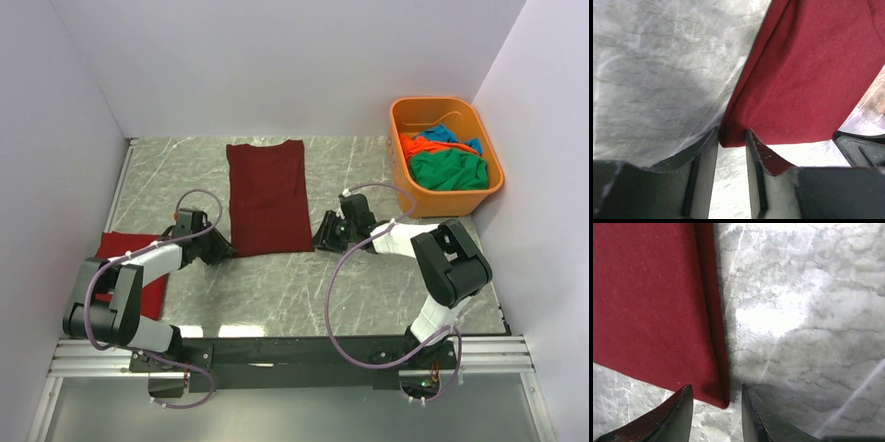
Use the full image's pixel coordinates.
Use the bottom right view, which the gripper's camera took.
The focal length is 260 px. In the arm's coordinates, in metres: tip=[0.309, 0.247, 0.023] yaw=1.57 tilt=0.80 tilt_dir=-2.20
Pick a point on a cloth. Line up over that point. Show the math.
Cloth: at (622, 289)
Where the gripper would land: (724, 386)
Error right in the image ≈ -0.087 m
Error up in the image ≈ 0.049 m
Image right, in the arm's axes = (cos(yaw), sin(yaw)) = (cos(1.57), sin(1.57)) = (0.001, 1.000)
Image up, in the arm's axes = (-sin(yaw), cos(yaw)) = (-1.000, 0.001)
Move = error right * image right + error up * image up = -0.087 * (0.001, 1.000) + 0.049 * (-1.000, 0.001) = (-0.049, -0.087) m
New position = tip + move = (0.309, 0.247) + (-0.049, -0.087) = (0.260, 0.160) m
Length of the move = sqrt((-0.049)^2 + (-0.087)^2) = 0.100 m
Lined up already (within 0.02 m)? 0.100 >= 0.02, so no
